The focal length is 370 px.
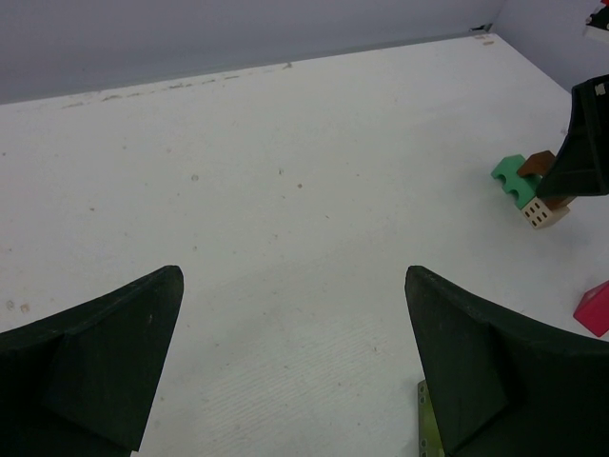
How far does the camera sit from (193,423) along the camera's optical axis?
26.0cm

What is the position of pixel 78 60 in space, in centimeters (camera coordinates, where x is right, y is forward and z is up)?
(-27.5, 43.5, 20.3)

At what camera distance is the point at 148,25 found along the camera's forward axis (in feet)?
1.459

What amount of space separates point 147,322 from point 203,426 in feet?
0.596

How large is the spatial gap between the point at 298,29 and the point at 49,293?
47.2 cm

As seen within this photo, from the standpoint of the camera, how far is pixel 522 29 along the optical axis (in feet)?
2.284

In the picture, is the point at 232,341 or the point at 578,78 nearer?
the point at 232,341

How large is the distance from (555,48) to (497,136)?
28.8 centimetres

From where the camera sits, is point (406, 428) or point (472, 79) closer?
point (406, 428)

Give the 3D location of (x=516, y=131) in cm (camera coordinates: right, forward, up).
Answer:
(30.3, 54.2, 14.7)

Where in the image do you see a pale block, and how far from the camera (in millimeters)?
[544, 214], 423 millimeters

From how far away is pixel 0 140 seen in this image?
363 millimetres

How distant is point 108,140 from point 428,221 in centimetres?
35.4

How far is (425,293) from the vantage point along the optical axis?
12.8cm

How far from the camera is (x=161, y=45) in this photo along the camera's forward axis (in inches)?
18.44

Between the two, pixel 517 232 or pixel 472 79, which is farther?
pixel 472 79

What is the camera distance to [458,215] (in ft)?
1.391

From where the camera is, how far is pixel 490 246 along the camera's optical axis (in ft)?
1.337

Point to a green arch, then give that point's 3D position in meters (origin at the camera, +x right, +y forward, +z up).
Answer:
(514,181), at (0.245, 0.443, 0.060)
